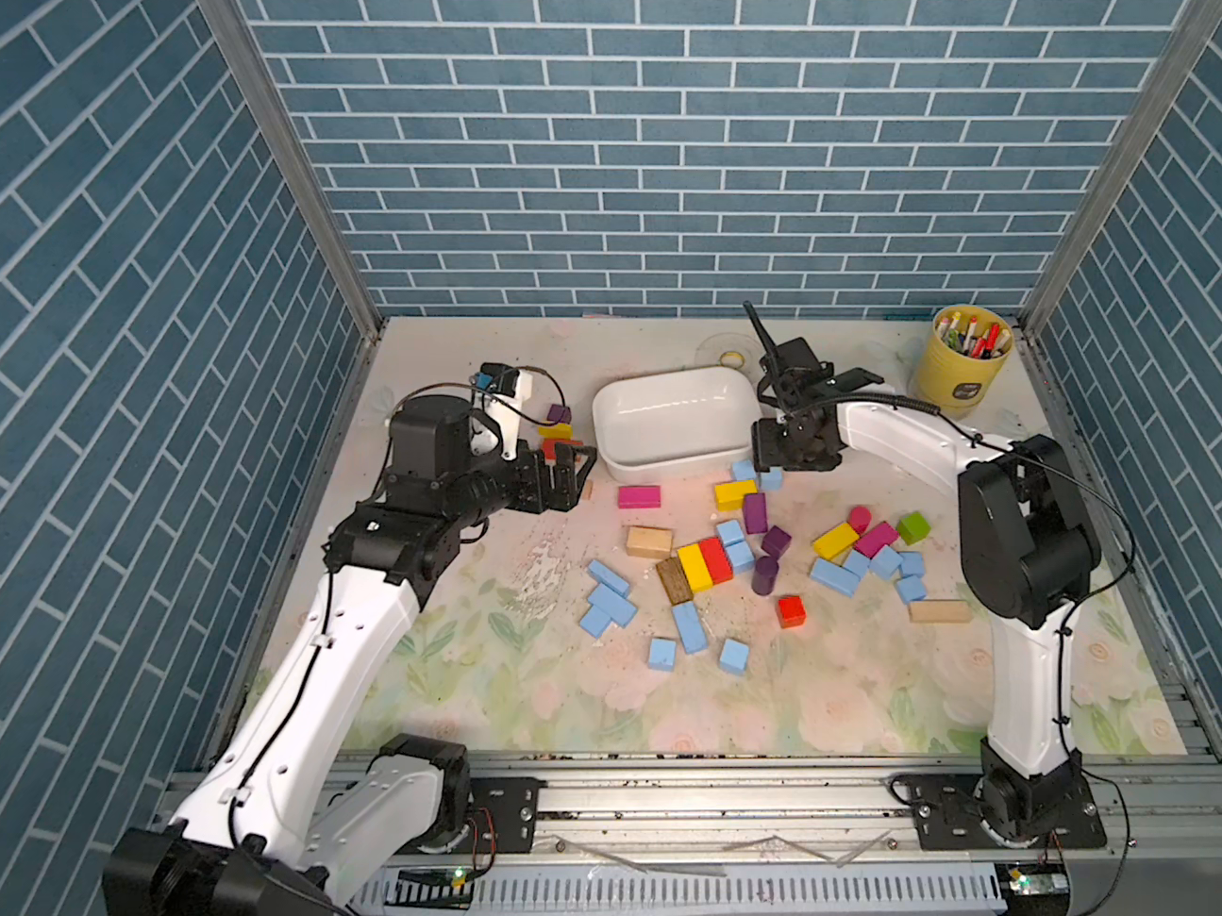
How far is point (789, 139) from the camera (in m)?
1.000
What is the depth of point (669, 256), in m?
1.163
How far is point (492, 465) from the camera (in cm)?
66.5
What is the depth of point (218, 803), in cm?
39.9
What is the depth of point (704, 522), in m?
0.986
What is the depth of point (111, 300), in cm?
69.0
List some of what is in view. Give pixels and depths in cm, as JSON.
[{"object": "natural wood plank block", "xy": [925, 612], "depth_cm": 89.7}, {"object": "yellow pen cup", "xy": [969, 344], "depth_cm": 106.8}, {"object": "purple cylinder block", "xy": [763, 579], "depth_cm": 91.5}, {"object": "red cube block", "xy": [794, 611], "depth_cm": 88.3}, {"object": "blue cube", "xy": [736, 657], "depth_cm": 83.9}, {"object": "blue long block", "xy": [694, 635], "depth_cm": 87.5}]
